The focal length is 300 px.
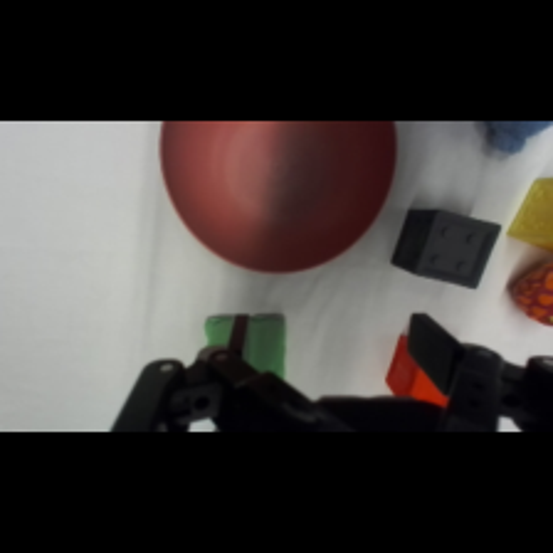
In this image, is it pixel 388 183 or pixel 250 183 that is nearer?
pixel 388 183

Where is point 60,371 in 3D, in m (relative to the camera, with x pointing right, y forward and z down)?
(-0.237, 0.325, 0.100)

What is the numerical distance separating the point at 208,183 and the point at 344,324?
7.58 inches

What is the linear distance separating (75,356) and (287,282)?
242 millimetres

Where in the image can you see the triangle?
(248, 341)

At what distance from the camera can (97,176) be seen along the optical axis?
0.918 feet

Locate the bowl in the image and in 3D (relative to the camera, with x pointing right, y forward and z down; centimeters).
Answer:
(280,191), at (0.2, 28.1, -8.4)

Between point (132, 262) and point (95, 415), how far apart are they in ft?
0.61

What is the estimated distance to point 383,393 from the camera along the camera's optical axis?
331 millimetres

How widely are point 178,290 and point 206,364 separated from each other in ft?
0.69

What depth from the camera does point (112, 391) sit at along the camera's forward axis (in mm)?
331

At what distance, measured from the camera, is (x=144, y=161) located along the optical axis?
0.28 metres

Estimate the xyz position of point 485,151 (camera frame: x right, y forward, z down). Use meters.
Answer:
(0.191, 0.274, -0.118)

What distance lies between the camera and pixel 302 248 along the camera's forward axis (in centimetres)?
25.9

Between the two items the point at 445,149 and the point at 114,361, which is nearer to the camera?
the point at 445,149

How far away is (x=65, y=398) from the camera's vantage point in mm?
333

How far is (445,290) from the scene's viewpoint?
30.4 centimetres

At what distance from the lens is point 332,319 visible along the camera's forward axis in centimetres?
31.1
